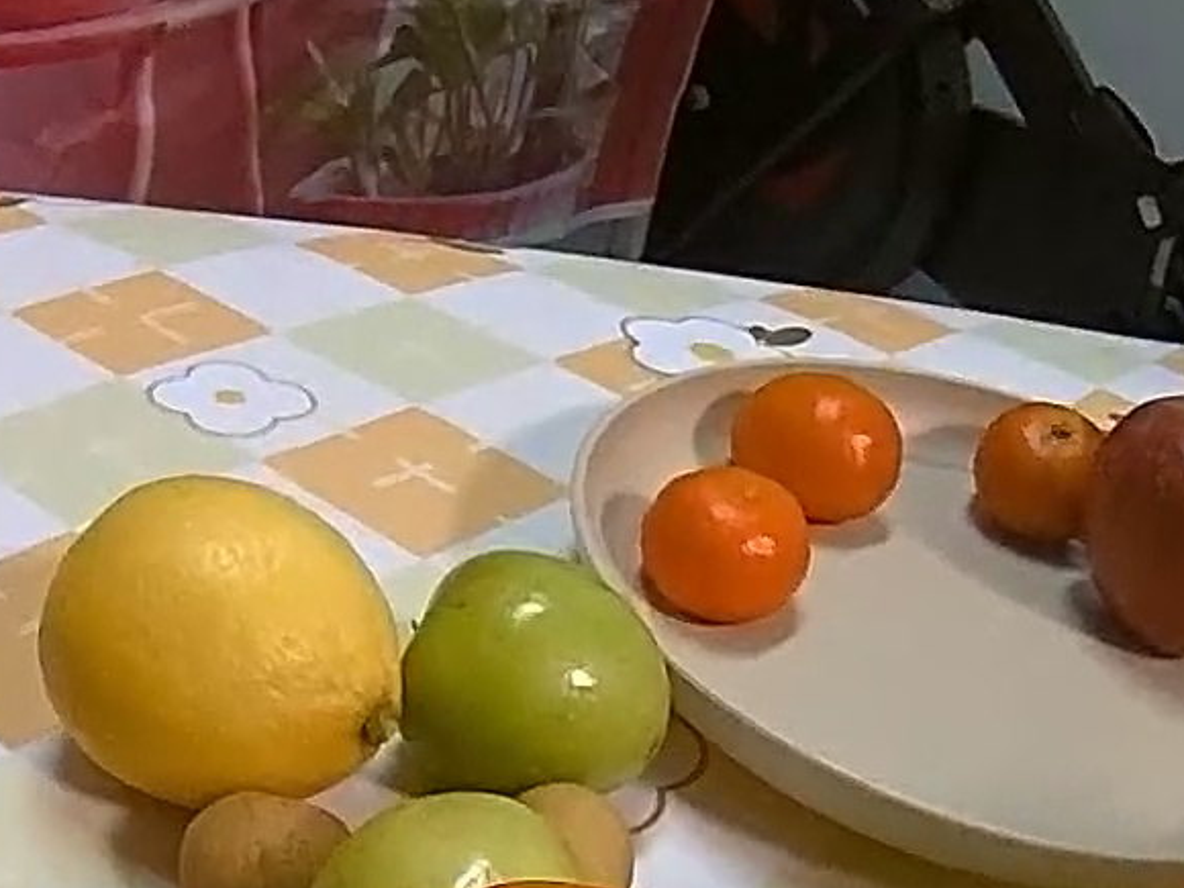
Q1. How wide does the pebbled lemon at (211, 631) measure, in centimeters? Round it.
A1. 6

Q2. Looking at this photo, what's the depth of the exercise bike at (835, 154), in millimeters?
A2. 1389

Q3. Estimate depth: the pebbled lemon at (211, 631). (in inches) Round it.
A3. 9

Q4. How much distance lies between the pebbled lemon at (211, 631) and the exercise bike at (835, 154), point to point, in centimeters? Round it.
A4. 128

